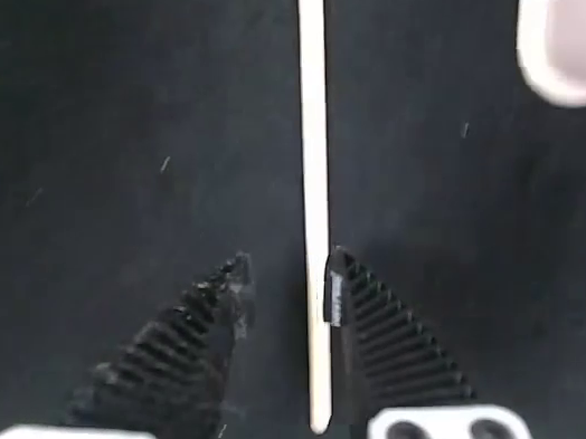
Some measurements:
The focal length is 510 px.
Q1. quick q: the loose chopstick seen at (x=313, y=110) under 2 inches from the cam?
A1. no

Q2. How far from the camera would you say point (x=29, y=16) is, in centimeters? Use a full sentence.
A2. Point (x=29, y=16) lies at roughly 12.8 centimeters from the camera.

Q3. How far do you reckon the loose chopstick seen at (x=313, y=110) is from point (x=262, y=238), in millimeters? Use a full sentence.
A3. The 3D distance between the loose chopstick seen at (x=313, y=110) and point (x=262, y=238) comes to 41 millimeters.

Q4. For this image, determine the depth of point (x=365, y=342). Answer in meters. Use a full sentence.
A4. Point (x=365, y=342) is at a depth of 0.100 meters.

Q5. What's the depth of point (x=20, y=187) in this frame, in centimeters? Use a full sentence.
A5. Looking through the camera, point (x=20, y=187) is about 14.1 centimeters away.

